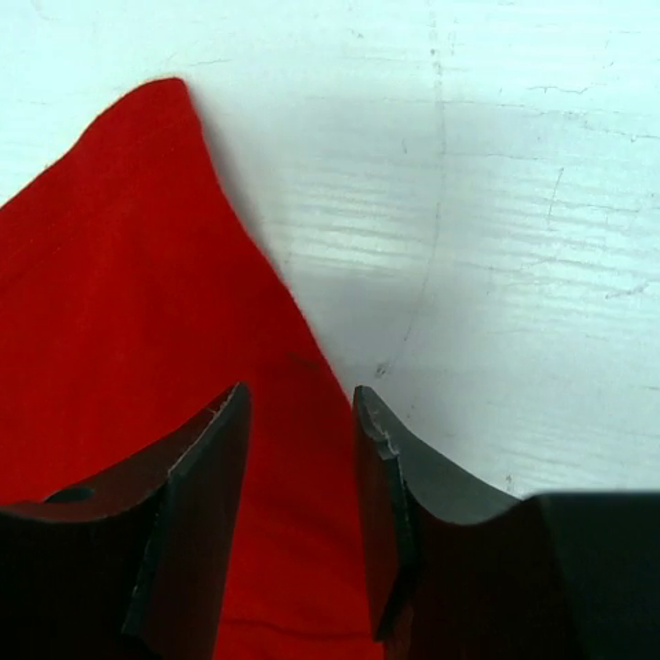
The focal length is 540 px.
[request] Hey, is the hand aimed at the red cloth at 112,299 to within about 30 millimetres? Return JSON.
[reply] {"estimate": false}
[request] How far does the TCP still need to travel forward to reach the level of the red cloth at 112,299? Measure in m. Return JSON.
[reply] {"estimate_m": 0.035}
